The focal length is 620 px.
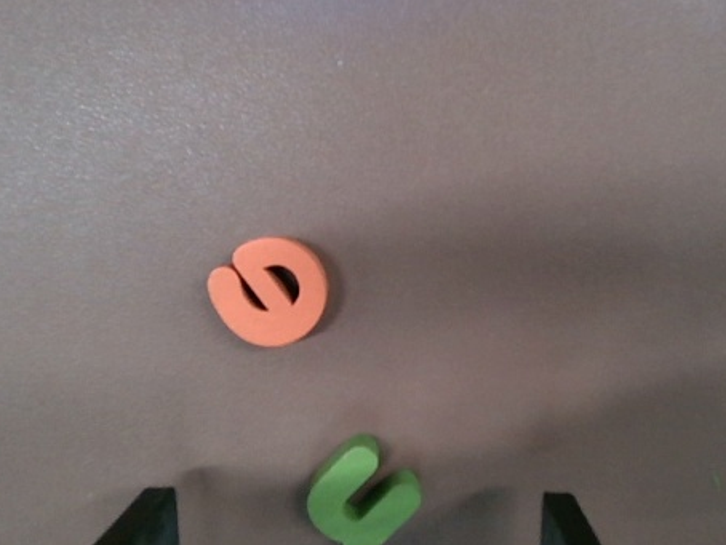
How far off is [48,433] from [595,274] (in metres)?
0.142

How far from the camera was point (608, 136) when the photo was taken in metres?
0.145

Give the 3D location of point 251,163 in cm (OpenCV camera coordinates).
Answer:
(-2.6, -2.6, 14.9)

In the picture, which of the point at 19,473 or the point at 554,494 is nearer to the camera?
the point at 554,494

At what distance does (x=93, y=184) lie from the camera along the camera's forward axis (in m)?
0.151

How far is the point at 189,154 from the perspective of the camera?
149mm

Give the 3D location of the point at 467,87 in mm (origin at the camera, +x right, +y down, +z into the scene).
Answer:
(25, -44, 145)

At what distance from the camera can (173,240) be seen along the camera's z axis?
0.152 meters

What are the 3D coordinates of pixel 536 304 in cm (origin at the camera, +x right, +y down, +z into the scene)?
(4.3, 0.8, 15.1)

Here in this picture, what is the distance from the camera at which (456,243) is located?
150 millimetres

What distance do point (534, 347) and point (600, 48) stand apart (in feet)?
0.241

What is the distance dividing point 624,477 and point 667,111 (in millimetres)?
93

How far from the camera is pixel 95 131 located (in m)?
0.149

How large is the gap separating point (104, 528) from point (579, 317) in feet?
0.435

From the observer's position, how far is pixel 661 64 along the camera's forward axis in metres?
0.142

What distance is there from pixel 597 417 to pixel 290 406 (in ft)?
0.257

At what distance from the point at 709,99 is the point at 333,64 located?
90mm

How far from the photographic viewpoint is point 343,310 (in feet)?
0.502

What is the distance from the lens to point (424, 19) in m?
0.143
